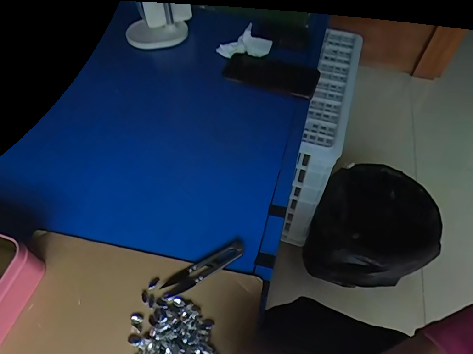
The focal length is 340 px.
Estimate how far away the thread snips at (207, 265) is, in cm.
38.4
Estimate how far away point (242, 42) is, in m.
0.602
